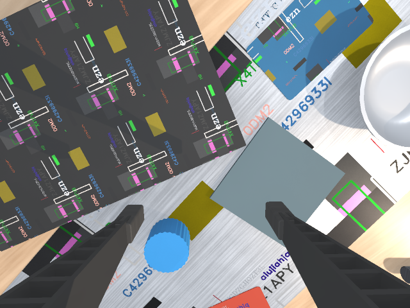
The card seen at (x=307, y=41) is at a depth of 0.181 meters.
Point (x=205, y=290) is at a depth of 0.219 meters.
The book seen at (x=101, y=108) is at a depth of 0.167 meters.
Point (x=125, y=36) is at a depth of 0.159 meters.
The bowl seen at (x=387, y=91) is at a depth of 0.187 meters.
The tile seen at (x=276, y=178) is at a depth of 0.199 meters.
